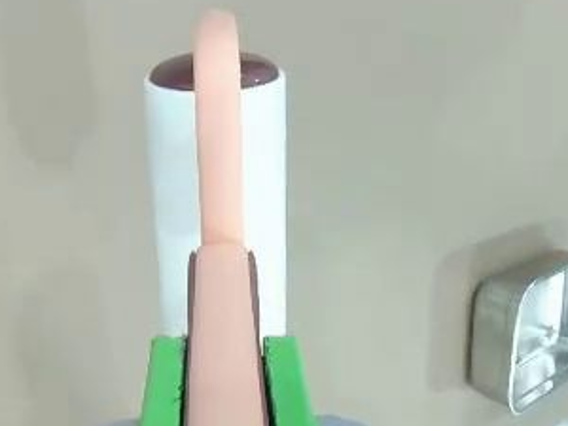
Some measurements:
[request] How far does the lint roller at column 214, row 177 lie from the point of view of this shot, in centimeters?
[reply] Estimated at 16.0 cm.
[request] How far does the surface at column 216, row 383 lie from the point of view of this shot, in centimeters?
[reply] Estimated at 12.7 cm.
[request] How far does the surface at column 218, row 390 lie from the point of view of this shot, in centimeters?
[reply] Estimated at 12.5 cm.
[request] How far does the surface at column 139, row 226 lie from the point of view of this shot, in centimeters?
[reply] Estimated at 38.1 cm.
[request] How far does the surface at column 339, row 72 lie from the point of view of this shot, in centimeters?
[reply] Estimated at 45.9 cm.
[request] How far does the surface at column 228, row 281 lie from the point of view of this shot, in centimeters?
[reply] Estimated at 15.0 cm.
